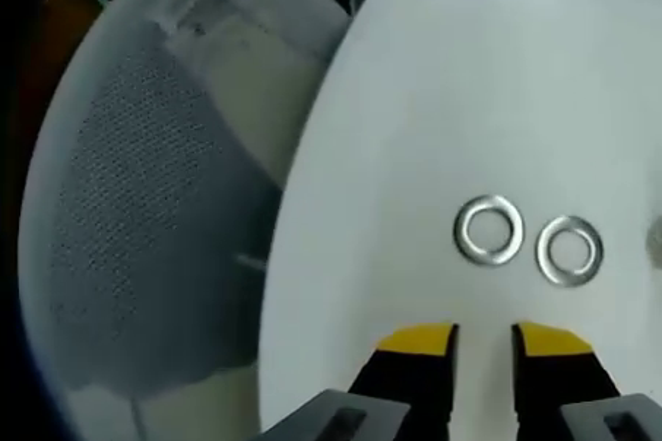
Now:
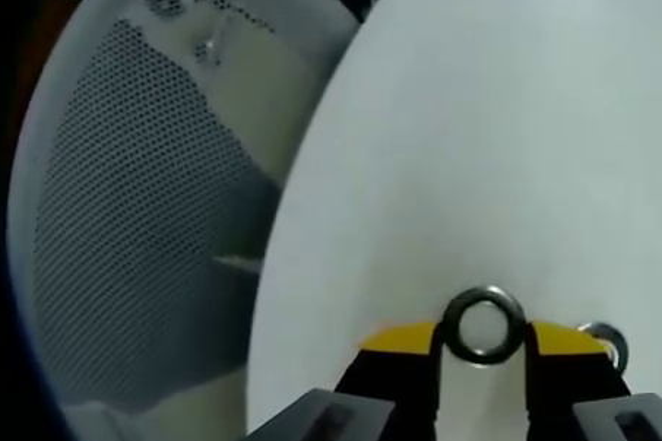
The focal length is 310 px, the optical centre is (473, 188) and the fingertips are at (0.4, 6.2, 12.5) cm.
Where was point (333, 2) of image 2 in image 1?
[329, 6]
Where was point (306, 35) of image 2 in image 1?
[308, 35]
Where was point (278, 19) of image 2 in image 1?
[282, 26]
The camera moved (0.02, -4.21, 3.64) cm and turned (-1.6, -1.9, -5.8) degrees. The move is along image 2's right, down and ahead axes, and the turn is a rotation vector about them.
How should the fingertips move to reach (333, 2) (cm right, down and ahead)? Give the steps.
Same point in image 1: (329, 6)
Lens distortion: too large to triangulate
Depth ≈ 16.8 cm
Right of the camera ≈ -9.6 cm
Down from the camera ≈ -12.8 cm
Offset = (right, down, depth) - fingertips = (-9.6, -12.8, 16.8) - (0.4, 6.2, 12.5) = (-10.0, -19.0, 4.3) cm
Between the fingers? no
